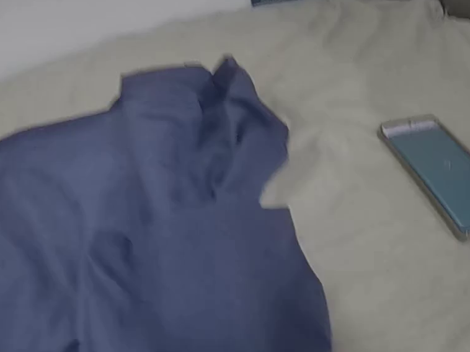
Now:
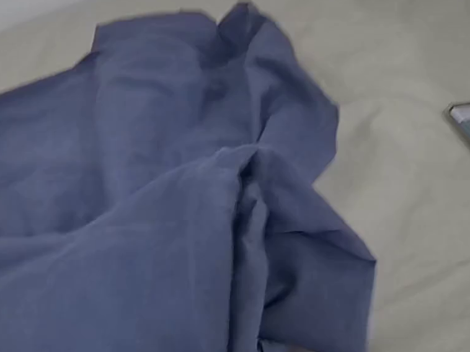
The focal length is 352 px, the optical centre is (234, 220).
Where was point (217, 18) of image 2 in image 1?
[211, 70]
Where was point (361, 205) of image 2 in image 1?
[304, 193]
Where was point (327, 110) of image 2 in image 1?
[280, 129]
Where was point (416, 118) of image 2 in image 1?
[353, 136]
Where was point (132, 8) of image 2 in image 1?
[142, 56]
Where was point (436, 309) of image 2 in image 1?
[351, 252]
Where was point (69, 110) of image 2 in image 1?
[104, 139]
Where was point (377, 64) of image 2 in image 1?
[330, 99]
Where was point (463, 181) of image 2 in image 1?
[382, 176]
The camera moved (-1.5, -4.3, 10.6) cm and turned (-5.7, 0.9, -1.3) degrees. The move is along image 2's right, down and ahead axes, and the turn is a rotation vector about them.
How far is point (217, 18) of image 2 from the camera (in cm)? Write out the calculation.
Match in image 1: (211, 70)
Lens distortion: too large to triangulate
Depth by eye ≈ 41.2 cm
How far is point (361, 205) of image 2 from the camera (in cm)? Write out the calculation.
Match in image 1: (304, 193)
Lens distortion: too large to triangulate
Depth by eye ≈ 19.1 cm
